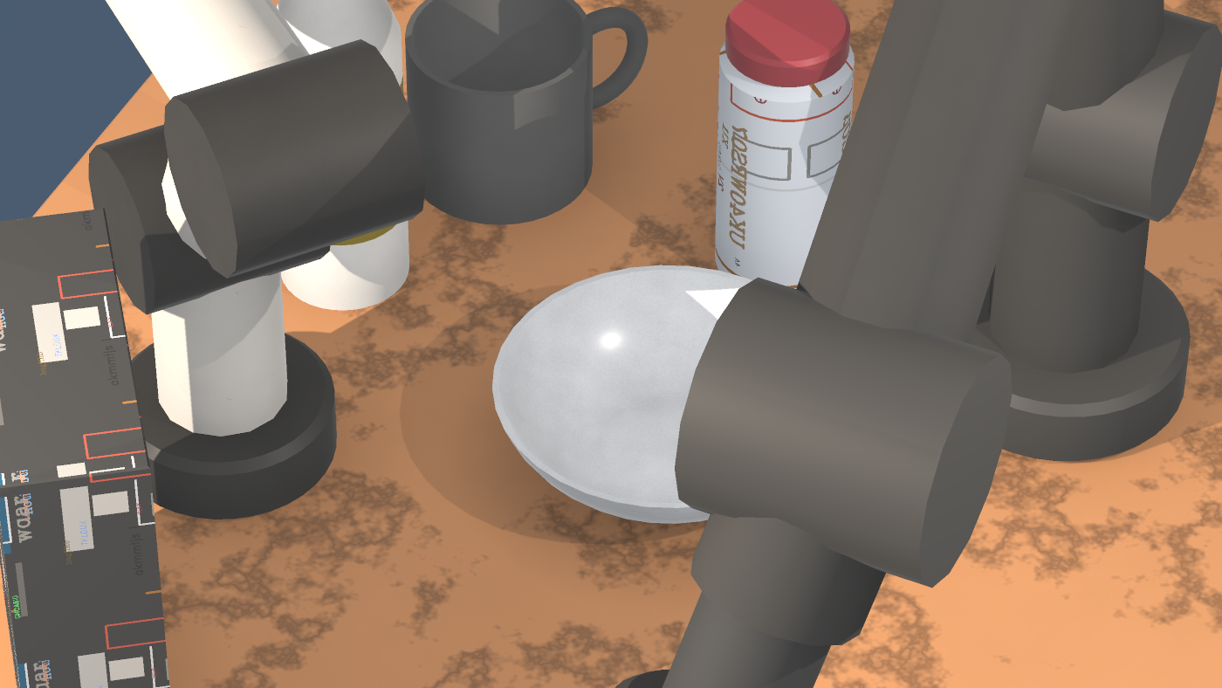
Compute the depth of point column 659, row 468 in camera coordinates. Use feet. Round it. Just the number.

7

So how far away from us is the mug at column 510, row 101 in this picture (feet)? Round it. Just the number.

7

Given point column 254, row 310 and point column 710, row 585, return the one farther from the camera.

point column 254, row 310

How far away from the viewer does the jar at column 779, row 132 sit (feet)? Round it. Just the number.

7

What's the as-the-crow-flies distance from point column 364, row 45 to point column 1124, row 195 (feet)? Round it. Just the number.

1

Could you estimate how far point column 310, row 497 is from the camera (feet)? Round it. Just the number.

7

